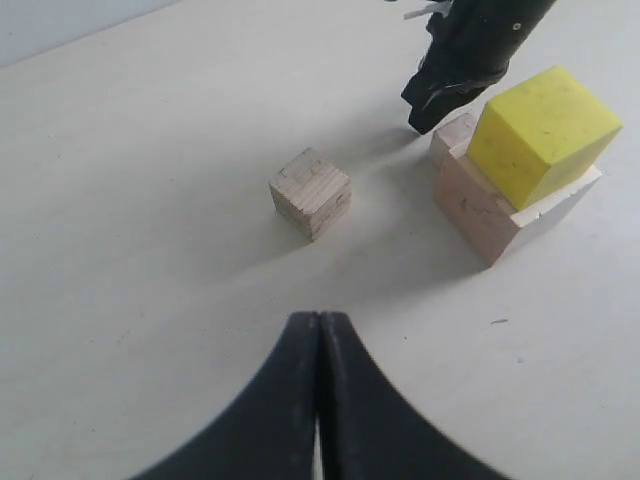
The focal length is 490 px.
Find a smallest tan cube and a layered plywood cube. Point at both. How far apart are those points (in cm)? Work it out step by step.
Smallest tan cube: pixel (310, 189), depth: about 40.3 cm
Layered plywood cube: pixel (492, 225), depth: about 37.7 cm
Offset in the image plane: about 14.2 cm
Depth offset = 40.3 - 37.7 = 2.6 cm
Straight-line distance = sqrt(offset in the image plane^2 + depth offset^2) = sqrt(14.2^2 + 2.6^2) = 14.4 cm
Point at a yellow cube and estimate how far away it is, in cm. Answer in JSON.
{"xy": [541, 134], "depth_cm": 30.8}
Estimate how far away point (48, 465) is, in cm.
36.8
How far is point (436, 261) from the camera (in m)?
0.421
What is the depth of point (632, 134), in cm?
46.5
